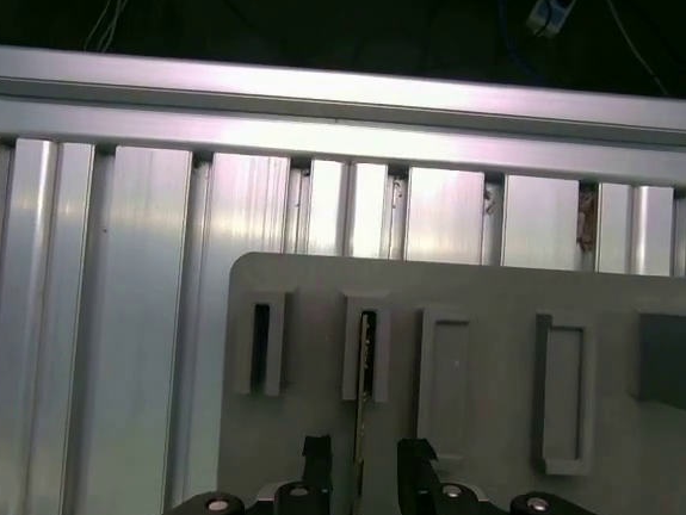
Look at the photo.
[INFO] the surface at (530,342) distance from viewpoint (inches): 7.2
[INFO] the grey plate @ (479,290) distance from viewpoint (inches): 7.3
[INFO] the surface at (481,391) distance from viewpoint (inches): 7.1
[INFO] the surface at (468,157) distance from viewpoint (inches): 7.8
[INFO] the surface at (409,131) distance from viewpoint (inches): 7.8
